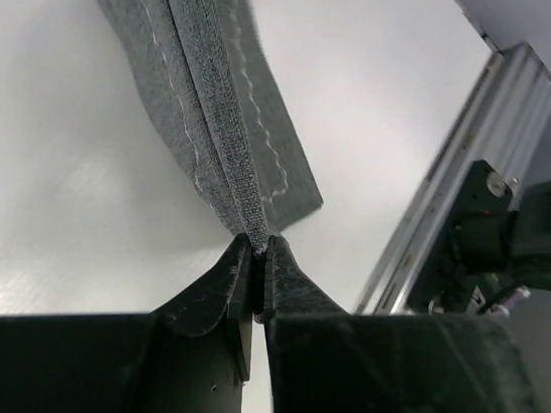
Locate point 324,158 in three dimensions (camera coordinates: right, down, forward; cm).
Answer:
(4.6, -4.6, 37.2)

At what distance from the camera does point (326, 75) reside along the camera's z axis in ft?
1.251

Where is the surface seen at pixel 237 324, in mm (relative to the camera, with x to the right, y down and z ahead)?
(-8, 24, 80)

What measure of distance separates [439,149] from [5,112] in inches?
16.13

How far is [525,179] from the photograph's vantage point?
49.5 cm

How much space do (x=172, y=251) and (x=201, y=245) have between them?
0.076ft

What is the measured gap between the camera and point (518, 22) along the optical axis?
1.618 ft

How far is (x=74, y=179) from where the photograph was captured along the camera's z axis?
276mm

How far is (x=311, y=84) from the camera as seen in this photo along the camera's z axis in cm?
37.2

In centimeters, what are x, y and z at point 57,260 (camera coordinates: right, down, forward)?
(-14.8, 3.7, 26.7)

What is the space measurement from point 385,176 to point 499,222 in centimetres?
11.4

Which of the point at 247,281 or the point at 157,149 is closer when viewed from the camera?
the point at 247,281

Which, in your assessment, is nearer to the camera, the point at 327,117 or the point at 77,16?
the point at 77,16

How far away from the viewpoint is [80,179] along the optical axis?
27.8 cm

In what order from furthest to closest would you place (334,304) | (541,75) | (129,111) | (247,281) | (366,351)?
(541,75)
(129,111)
(247,281)
(334,304)
(366,351)

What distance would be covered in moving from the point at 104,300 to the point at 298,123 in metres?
0.219

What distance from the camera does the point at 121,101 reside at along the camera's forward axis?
0.294m

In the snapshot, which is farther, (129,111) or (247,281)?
(129,111)

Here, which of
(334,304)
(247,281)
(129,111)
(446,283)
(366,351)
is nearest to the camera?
(366,351)

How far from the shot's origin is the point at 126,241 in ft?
0.943

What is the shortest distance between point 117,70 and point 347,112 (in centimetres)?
21.3

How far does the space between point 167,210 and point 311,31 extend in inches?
8.79

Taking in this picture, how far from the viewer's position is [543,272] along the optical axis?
1.033 feet
